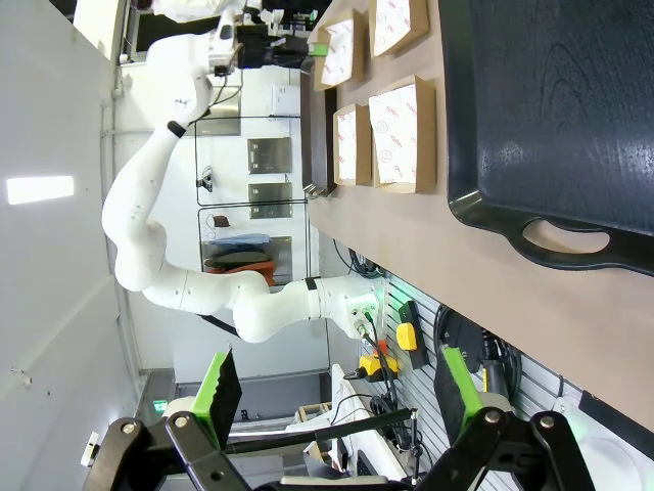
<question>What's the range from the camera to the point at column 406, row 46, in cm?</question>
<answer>45.3</answer>
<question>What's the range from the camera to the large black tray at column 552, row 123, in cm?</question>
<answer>24.1</answer>
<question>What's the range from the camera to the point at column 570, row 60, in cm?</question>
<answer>20.8</answer>
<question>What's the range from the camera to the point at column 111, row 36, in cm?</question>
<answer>316.8</answer>
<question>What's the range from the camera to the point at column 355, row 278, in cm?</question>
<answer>102.8</answer>
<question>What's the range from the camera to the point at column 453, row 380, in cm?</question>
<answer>10.8</answer>
